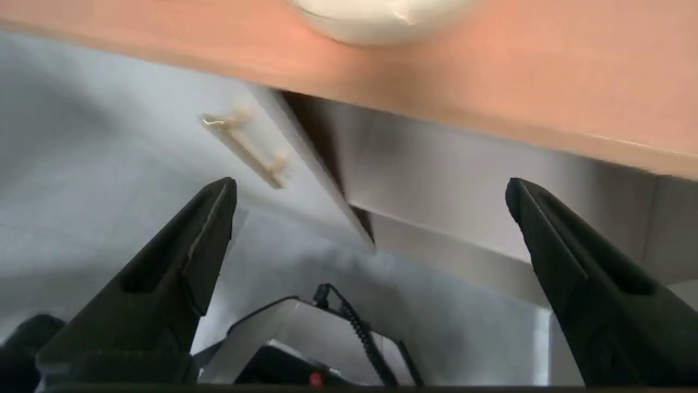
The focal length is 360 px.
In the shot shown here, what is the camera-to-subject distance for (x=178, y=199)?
2.609ft

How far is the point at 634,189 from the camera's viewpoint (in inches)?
19.61

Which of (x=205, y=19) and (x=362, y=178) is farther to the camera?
(x=362, y=178)

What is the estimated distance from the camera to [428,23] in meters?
0.22

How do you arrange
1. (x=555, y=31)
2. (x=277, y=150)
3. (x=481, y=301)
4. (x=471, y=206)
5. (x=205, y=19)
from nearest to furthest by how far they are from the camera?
(x=555, y=31), (x=205, y=19), (x=277, y=150), (x=471, y=206), (x=481, y=301)

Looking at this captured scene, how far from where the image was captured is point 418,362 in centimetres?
83.8

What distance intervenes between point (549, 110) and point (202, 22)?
0.831 ft

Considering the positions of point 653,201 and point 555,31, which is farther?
point 653,201

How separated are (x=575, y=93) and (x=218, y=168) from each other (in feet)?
1.73

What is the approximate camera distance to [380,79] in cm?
21.6

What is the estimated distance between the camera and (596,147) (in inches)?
7.08

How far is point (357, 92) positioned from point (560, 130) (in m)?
0.11

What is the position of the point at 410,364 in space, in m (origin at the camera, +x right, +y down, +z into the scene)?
(0.145, 0.396, 0.843)

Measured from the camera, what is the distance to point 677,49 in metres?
0.19

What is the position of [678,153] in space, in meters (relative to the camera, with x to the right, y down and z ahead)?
(0.151, -0.020, 0.164)

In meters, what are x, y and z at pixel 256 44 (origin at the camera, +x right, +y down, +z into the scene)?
(-0.065, -0.108, 0.253)

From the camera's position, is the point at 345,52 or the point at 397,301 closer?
the point at 345,52

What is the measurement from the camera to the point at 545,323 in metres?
0.79

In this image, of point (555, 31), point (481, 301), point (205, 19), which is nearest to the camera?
point (555, 31)

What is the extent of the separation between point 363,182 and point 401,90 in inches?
15.48

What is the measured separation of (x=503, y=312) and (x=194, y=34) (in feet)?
2.67

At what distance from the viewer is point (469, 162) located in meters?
0.57

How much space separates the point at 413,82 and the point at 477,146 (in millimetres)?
410
